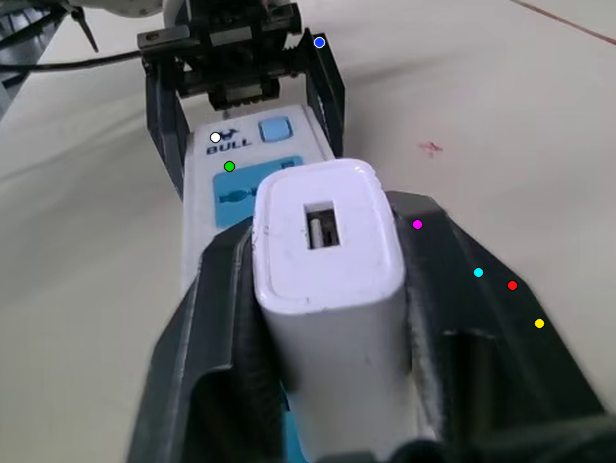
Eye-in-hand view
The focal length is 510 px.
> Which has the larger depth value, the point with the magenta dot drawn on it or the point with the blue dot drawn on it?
the point with the blue dot drawn on it
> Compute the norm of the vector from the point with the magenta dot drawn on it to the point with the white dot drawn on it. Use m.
0.142 metres
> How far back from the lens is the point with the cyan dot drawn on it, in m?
0.069 metres
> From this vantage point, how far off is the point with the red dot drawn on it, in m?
0.067 metres
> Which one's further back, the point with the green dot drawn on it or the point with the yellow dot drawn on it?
the point with the green dot drawn on it
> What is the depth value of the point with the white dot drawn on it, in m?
0.205 metres
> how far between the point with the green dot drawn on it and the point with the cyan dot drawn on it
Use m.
0.130 metres
